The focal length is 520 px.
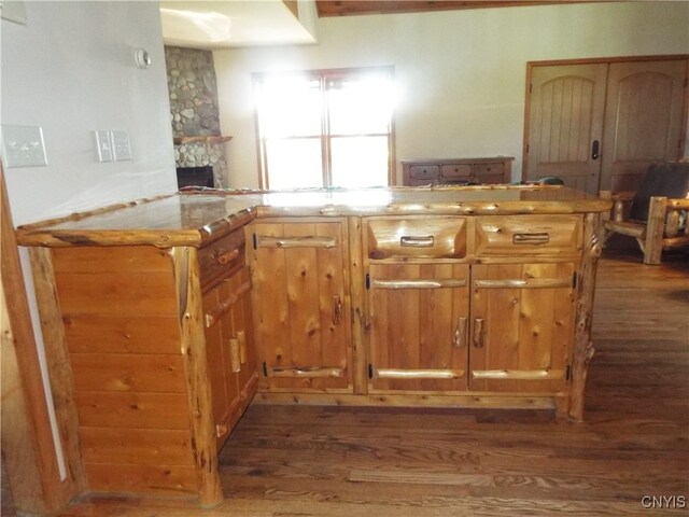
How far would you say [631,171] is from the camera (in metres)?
6.03

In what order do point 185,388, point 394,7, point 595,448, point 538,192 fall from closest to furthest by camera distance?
1. point 185,388
2. point 595,448
3. point 538,192
4. point 394,7

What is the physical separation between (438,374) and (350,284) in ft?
1.66

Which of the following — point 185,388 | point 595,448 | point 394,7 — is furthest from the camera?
point 394,7

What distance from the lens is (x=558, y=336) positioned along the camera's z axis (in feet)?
6.53

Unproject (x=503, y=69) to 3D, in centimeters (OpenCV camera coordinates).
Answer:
(183, -217, 596)

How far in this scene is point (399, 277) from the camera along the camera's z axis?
1997 mm

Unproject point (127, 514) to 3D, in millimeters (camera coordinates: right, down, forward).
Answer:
(-666, 785, 1592)

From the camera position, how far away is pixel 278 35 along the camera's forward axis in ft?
18.2

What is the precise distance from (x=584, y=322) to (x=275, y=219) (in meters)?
1.23

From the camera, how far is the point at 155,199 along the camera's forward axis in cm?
224

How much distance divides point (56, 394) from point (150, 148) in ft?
3.74

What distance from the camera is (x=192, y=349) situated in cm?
149

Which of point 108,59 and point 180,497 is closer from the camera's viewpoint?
point 180,497

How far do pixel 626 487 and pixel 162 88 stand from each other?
2.43m

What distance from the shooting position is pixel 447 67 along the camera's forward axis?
6031 millimetres

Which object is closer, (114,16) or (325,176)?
(114,16)

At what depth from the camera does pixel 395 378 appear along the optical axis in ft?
6.89

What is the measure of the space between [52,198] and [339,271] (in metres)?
1.01

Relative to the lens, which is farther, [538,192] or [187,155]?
[187,155]

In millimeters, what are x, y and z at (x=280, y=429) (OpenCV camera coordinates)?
(-256, 682, 2070)

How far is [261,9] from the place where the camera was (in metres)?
4.38

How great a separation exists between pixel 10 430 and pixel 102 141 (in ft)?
3.28
